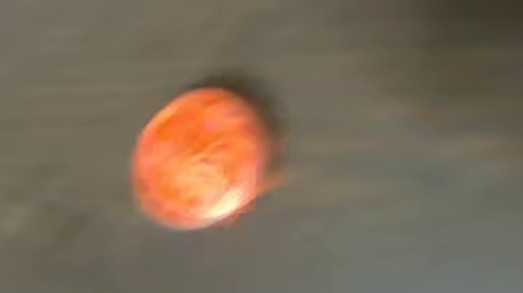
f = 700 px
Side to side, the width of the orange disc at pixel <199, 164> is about 62 millimeters.
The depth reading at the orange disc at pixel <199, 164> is 278 millimeters.
